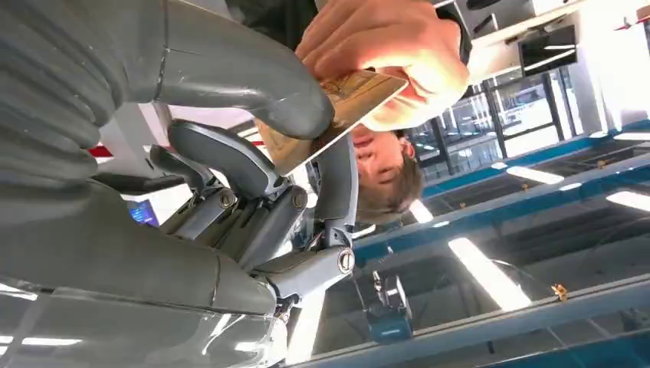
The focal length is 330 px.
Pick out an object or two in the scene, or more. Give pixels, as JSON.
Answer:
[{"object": "thin tan card", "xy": [337, 116]}]

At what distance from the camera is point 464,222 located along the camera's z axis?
408.3 cm

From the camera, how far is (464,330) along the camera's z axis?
222.3 cm

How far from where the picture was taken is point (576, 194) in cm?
388.7

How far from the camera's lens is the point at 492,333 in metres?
2.21

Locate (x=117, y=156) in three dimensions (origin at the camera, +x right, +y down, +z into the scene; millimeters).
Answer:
(-779, -114, 1234)

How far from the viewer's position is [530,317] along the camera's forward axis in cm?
217.5

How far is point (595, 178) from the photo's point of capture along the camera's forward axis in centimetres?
384.7

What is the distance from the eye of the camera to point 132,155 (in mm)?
1230

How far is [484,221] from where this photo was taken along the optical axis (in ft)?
13.31

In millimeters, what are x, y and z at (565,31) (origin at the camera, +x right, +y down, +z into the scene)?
(1845, -1197, 2525)
